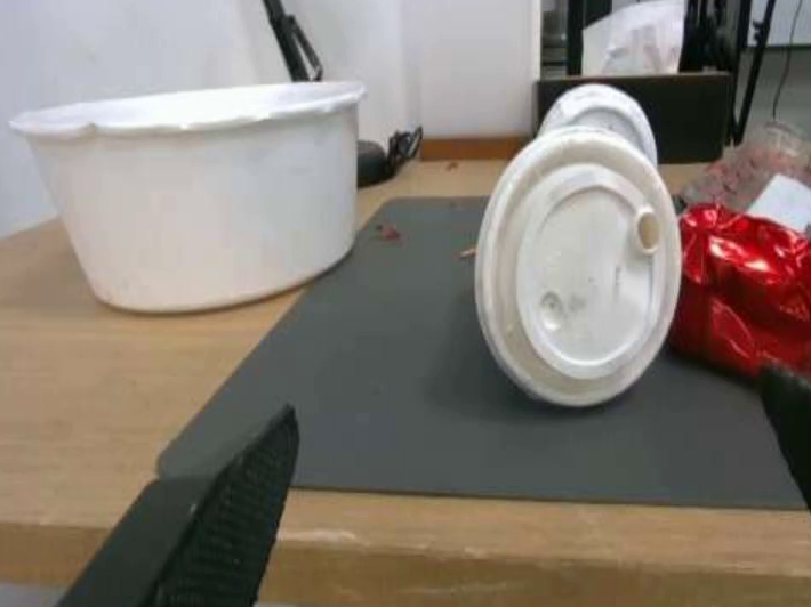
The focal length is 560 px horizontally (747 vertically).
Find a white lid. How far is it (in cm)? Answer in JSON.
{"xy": [579, 236], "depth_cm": 22.2}
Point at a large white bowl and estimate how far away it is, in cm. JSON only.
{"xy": [202, 199], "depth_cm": 32.7}
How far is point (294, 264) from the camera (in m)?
0.38
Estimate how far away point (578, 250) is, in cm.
22.3
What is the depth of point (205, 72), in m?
0.80
